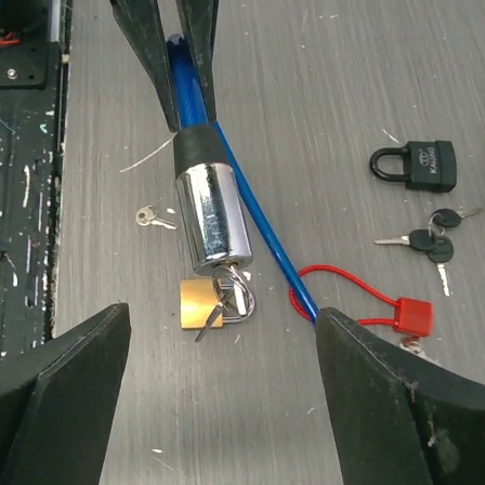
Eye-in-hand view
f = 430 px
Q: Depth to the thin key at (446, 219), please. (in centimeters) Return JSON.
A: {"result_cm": 45.2}
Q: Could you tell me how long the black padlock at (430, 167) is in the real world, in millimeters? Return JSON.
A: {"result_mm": 88}
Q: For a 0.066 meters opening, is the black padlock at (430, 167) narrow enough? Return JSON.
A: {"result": true}
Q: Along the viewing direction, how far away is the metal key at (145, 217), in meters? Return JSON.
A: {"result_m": 0.448}
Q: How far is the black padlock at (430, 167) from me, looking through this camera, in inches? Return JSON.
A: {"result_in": 17.9}
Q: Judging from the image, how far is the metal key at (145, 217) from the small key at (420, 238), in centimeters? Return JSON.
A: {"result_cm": 28.9}
